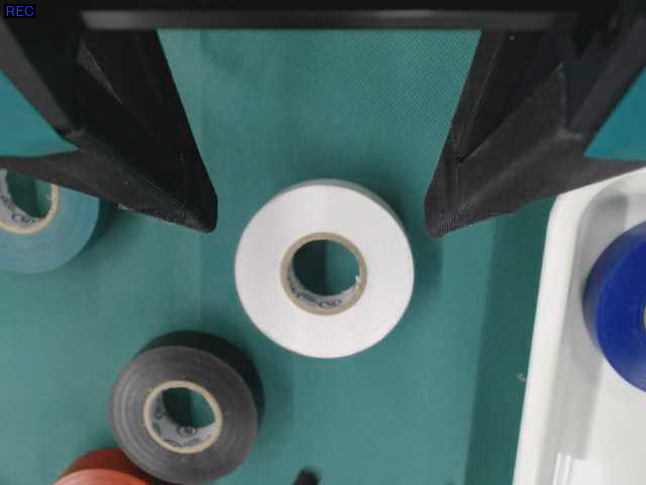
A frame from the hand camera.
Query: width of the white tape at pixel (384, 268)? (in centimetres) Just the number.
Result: 7.5
